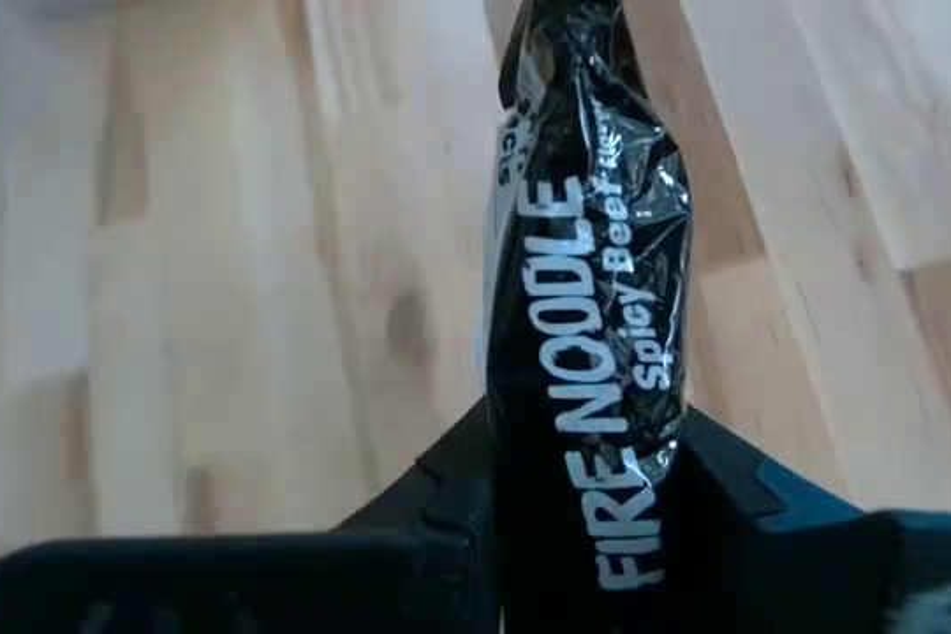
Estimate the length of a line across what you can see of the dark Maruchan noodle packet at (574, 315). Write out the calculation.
True size: about 2.5 cm
Opposite edges: (486, 312), (683, 320)
Size in pixels = sqrt((683 - 486)^2 + (320 - 312)^2) = 197 px
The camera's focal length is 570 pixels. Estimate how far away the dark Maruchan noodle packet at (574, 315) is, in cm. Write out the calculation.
Depth = focal length * true size / size in pixels = 570 * 2.5 / 197 = 7.2 cm
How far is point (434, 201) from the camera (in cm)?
25.7
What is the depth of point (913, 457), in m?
0.209
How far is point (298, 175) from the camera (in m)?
0.269
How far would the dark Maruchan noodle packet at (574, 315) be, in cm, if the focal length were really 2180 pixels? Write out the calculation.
Depth = focal length * true size / size in pixels = 2180 * 2.5 / 197 = 27.7 cm
